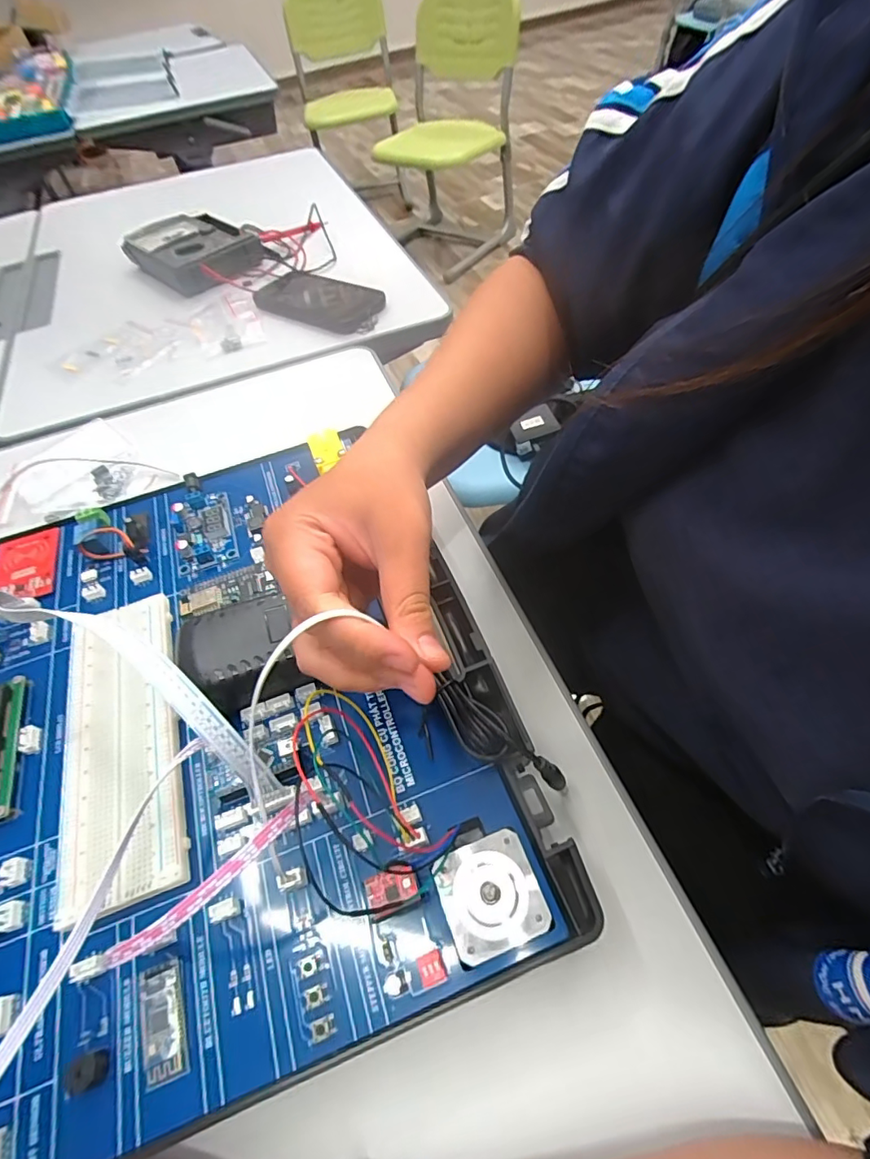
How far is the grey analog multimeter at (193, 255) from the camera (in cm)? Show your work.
Edge pixels: (147, 275), (251, 231)
True size ~ 14.8 cm
Size in pixels = sqrt((251 - 147)**2 + (275 - 231)**2) = 113 px
Focal length ~ 510 px
Depth = focal length * true size / size in pixels = 510 * 14.8 / 113 = 66.8 cm
